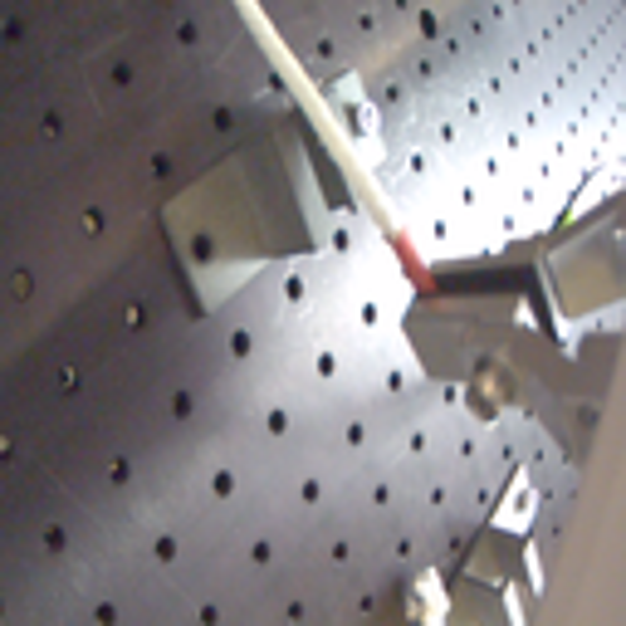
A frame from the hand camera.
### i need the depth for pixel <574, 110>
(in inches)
11.6 in.

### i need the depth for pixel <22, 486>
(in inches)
4.8 in.

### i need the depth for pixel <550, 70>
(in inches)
10.9 in.

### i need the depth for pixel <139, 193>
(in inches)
5.6 in.

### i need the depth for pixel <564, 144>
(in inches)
11.2 in.

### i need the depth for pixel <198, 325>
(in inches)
6.1 in.

